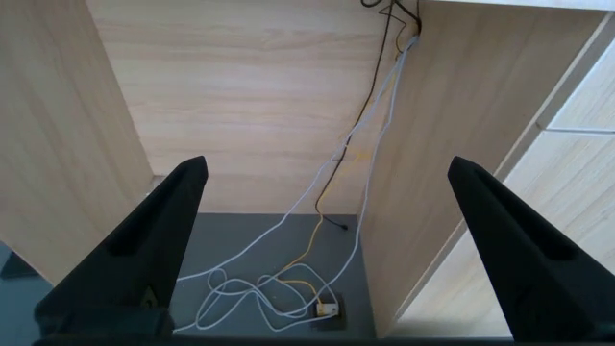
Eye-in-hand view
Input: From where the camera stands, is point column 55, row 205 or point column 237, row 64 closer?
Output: point column 55, row 205
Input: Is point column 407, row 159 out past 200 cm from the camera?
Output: nope
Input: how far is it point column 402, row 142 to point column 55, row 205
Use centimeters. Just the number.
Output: 77.3
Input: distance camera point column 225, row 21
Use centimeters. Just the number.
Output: 74.4
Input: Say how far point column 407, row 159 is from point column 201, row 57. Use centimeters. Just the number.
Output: 56.9
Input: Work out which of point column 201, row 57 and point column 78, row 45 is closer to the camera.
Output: point column 78, row 45
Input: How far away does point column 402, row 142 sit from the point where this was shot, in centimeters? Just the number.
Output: 81.4
